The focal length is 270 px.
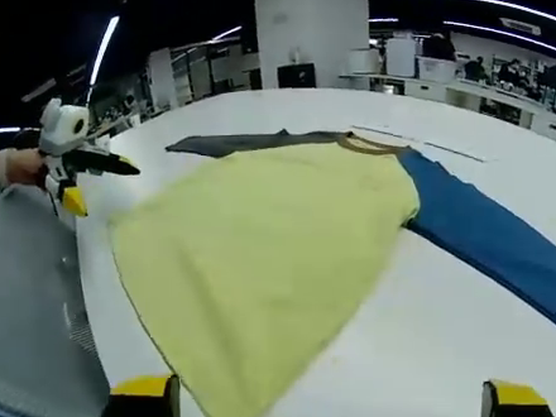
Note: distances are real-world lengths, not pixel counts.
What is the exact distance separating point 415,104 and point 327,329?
832mm

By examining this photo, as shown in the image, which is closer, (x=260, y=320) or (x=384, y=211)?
(x=260, y=320)

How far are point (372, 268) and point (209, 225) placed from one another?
0.576ft

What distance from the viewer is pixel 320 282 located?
0.607 ft

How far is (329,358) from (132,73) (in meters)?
6.148

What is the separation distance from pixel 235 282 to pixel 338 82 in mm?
3050

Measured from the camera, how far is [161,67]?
15.571 feet

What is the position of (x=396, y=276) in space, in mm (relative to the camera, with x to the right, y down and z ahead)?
(87, 49, 179)

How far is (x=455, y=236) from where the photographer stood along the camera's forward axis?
202 millimetres

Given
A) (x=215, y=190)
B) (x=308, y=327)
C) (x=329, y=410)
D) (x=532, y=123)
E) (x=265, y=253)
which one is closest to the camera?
(x=329, y=410)

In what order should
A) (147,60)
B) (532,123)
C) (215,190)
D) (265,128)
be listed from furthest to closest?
(147,60) > (532,123) > (265,128) > (215,190)

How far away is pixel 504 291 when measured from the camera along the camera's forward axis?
0.139 metres

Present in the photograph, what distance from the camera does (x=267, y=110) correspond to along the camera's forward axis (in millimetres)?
817

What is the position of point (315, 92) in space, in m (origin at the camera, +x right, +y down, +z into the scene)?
(0.131, -0.472, 1.004)

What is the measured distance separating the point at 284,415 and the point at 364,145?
403 millimetres

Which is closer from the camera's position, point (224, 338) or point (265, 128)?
point (224, 338)

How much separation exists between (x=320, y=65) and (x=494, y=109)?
3147 mm

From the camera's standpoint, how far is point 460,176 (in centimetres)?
31.5

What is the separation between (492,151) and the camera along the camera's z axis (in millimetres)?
389

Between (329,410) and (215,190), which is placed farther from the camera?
(215,190)

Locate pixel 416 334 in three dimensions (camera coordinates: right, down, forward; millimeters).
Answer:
(85, 77, 136)

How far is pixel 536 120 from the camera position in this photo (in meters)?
1.256

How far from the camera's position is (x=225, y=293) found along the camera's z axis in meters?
0.195
